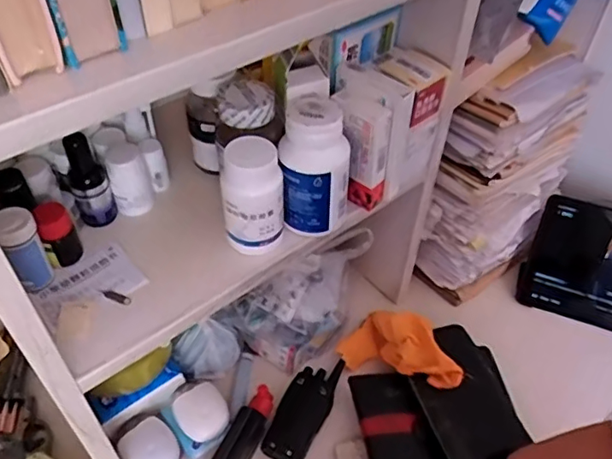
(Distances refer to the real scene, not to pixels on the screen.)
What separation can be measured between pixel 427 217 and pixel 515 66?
0.207 m

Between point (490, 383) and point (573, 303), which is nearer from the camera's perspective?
point (490, 383)

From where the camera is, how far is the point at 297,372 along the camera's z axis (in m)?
0.676

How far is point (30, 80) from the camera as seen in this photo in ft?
0.953

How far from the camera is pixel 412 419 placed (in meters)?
0.610

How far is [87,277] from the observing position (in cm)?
47.4

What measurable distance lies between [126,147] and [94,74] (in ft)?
0.651

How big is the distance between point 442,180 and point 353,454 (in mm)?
331

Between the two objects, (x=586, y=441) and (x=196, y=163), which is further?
(x=196, y=163)

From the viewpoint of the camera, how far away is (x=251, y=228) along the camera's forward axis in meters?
0.468

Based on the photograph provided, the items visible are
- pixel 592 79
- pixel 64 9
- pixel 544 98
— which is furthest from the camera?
pixel 592 79

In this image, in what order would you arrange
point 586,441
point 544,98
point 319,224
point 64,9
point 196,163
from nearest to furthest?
point 64,9 < point 586,441 < point 319,224 < point 196,163 < point 544,98

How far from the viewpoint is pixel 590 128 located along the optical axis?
76.2 cm

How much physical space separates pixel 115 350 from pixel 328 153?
23.1 centimetres

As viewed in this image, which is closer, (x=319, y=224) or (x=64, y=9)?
(x=64, y=9)

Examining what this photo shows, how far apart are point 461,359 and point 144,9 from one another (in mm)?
514

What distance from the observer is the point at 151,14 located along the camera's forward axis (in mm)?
321

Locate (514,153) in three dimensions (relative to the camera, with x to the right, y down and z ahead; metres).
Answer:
(0.237, -0.086, 0.626)

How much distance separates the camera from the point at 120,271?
0.475 meters

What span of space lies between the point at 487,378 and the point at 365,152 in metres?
0.319

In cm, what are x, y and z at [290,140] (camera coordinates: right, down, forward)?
(-1.3, -7.3, 45.2)

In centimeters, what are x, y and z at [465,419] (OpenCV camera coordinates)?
(17.5, 20.8, 60.2)

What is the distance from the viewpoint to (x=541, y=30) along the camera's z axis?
25.16 inches
